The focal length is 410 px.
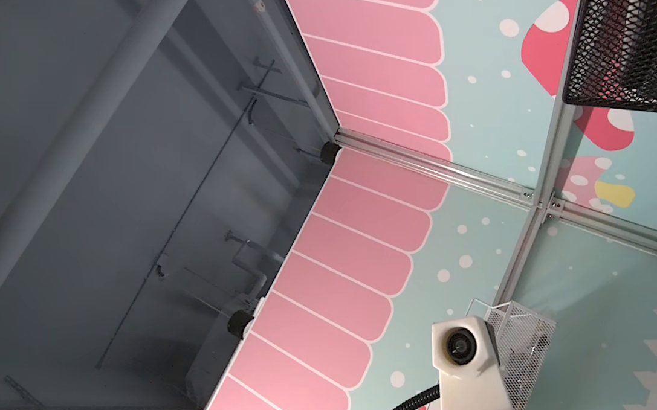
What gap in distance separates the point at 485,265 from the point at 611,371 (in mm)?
303

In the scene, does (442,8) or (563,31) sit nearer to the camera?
(563,31)

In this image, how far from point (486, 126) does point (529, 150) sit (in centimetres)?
9.2

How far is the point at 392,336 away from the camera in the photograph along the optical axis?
863 millimetres

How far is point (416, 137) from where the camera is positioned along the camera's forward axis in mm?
944

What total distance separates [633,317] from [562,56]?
0.50 m

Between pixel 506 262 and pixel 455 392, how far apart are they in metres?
0.68

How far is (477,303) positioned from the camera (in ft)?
2.68

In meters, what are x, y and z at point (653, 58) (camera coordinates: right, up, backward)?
(0.238, 0.100, -0.282)

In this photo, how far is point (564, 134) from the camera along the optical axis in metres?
0.61

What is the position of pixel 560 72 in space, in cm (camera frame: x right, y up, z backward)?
(33.9, 17.9, -57.4)

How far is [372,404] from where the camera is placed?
2.689ft

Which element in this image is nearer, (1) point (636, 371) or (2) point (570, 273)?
(1) point (636, 371)

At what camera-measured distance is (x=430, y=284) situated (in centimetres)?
87.8

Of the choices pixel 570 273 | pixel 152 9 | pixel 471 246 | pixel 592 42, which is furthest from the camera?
pixel 152 9

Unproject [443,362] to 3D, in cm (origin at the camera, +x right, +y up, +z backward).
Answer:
(7.2, -9.2, -23.8)

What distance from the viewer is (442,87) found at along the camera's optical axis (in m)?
0.75

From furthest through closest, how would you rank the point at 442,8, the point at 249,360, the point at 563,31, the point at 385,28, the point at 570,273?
1. the point at 249,360
2. the point at 570,273
3. the point at 385,28
4. the point at 442,8
5. the point at 563,31

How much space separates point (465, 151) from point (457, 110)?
126mm

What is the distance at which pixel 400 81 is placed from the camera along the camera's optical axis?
2.654 feet

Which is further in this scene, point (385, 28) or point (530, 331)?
point (385, 28)

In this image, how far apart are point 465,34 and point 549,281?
0.49m

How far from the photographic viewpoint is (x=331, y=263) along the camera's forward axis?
0.99 meters
